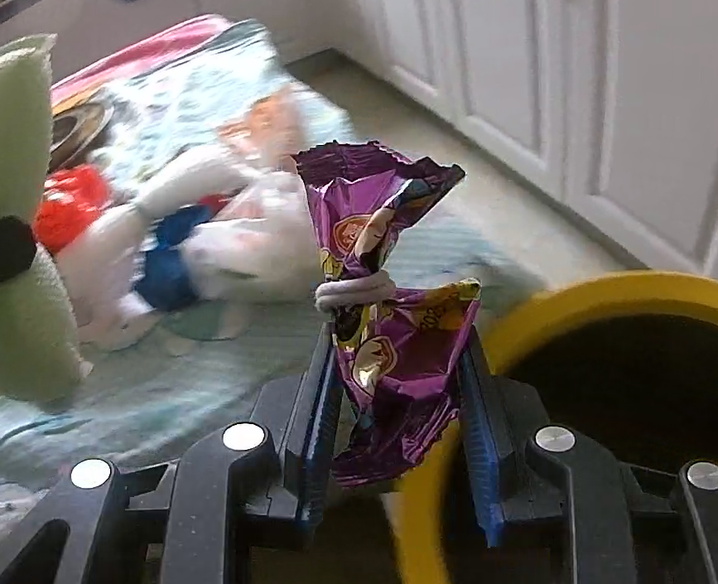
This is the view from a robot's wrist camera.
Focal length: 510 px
(1) The purple wrapper — depth?
Solution: 4.2 inches.
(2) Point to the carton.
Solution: I can't tell, because I don't see any carton.
(3) Find the distance between pixel (x=715, y=316) and the camera.
Solution: 10.3 inches.
